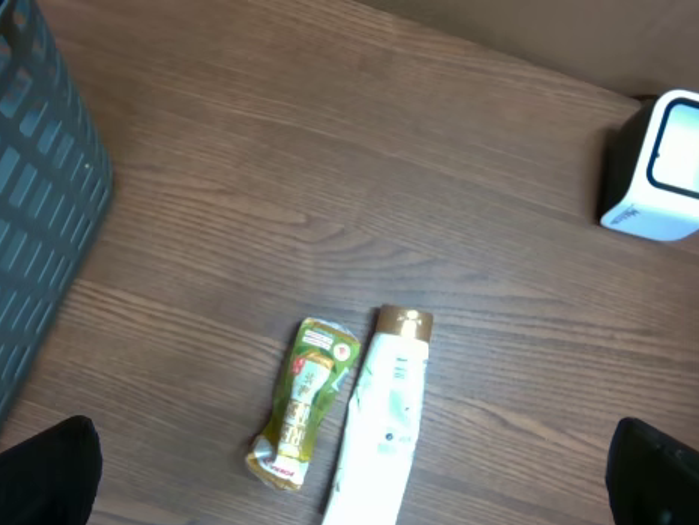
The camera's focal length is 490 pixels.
Give the 3D coordinates of the green packet relative to the camera origin, in centimeters, with the axis convention x right, y down, z forward.
-1.7, 6.4, 39.9
Relative to the camera, where is the white tube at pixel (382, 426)? Axes are x right, y down, z forward; units are centimeters.
3.0, 12.8, 40.7
